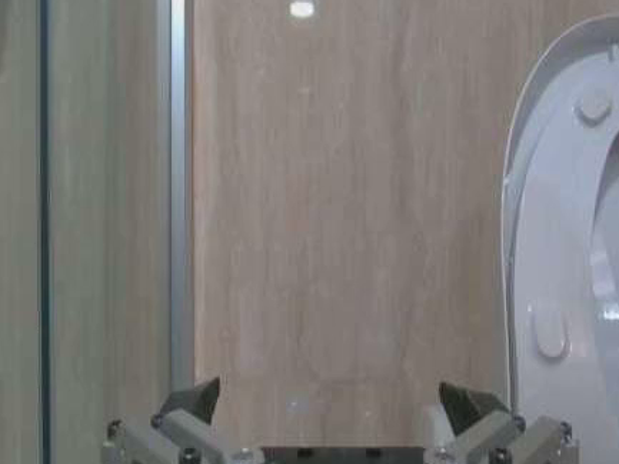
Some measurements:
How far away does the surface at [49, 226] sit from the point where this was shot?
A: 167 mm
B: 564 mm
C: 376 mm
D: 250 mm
C
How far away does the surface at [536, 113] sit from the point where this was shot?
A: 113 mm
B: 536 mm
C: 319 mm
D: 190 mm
B
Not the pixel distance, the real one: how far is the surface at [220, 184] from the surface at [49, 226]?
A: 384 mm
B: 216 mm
A
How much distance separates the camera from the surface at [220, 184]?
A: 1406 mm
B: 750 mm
B
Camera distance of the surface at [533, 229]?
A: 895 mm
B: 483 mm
B
